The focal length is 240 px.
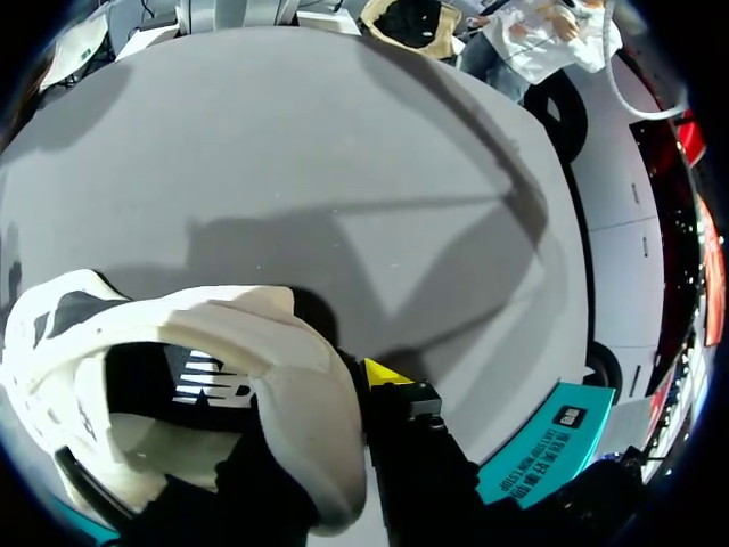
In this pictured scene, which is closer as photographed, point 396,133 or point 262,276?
point 262,276

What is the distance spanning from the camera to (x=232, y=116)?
0.149 meters

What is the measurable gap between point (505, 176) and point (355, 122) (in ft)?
0.753

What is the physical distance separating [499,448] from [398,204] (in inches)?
14.16

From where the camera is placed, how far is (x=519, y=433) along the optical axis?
9.66 inches

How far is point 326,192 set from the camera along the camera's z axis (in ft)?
0.570

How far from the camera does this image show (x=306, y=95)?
175mm

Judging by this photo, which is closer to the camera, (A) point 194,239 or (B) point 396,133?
(A) point 194,239

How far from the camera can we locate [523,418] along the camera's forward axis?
0.258m

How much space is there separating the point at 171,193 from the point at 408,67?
318mm

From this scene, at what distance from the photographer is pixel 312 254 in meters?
0.166

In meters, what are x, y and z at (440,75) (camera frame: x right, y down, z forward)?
(0.128, -0.299, 0.259)

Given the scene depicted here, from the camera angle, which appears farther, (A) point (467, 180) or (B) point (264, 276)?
(A) point (467, 180)

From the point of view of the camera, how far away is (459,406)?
20.5 cm

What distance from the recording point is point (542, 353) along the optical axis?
0.284 meters

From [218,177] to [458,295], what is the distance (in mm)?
227

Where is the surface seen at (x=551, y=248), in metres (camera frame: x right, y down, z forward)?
(0.346, -0.042, 0.321)

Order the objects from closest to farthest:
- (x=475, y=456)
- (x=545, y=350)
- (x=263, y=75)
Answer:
(x=263, y=75) → (x=475, y=456) → (x=545, y=350)

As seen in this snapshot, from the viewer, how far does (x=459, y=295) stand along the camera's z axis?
0.701 feet

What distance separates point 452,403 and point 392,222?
18.5cm

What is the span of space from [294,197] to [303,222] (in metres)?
0.020

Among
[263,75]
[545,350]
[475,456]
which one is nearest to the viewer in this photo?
[263,75]

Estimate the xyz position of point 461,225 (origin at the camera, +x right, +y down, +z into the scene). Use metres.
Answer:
(0.107, -0.048, 0.225)
